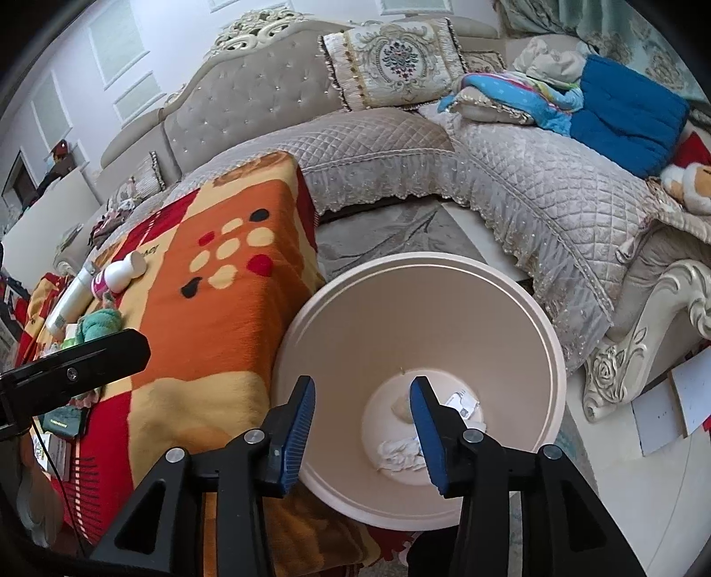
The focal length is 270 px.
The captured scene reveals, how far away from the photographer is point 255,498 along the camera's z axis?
0.055m

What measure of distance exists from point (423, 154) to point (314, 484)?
3.567 feet

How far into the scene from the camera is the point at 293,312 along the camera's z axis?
281mm

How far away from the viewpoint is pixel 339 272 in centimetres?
95.0

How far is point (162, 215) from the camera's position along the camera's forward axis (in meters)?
0.482

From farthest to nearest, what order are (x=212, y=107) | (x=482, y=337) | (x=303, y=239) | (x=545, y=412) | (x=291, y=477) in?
1. (x=212, y=107)
2. (x=303, y=239)
3. (x=482, y=337)
4. (x=545, y=412)
5. (x=291, y=477)

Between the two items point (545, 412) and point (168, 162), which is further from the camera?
point (168, 162)

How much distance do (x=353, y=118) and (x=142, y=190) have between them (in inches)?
55.87

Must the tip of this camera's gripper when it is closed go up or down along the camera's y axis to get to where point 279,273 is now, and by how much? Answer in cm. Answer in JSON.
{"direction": "up", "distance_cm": 7.7}

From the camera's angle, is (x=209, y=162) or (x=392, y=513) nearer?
(x=392, y=513)

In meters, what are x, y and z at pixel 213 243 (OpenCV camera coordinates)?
(-0.176, -0.088, 0.294)

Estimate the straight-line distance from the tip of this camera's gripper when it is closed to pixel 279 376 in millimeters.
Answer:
128

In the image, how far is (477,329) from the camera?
0.319 meters

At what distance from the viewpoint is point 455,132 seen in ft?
2.794

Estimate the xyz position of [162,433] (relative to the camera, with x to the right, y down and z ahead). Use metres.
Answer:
(-0.143, 0.086, 0.149)

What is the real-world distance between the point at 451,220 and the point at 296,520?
108.6 cm

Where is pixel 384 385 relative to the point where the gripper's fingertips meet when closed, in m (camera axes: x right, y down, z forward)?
(0.045, 0.085, 0.332)

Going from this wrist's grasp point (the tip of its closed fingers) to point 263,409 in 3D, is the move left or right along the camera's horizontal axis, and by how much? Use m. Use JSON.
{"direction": "left", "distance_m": 0.065}

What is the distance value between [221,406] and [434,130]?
114.2 cm

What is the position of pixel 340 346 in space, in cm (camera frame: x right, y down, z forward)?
(-2.2, 3.9, 33.6)

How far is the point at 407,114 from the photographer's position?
904mm

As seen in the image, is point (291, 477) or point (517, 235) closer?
point (291, 477)

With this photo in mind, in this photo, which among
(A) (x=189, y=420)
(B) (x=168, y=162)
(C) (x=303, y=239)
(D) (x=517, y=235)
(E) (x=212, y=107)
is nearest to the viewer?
(A) (x=189, y=420)

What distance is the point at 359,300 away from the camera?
0.314 meters

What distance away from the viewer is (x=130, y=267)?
0.944ft

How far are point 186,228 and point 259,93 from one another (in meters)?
1.292

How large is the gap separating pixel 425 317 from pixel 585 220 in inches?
15.77
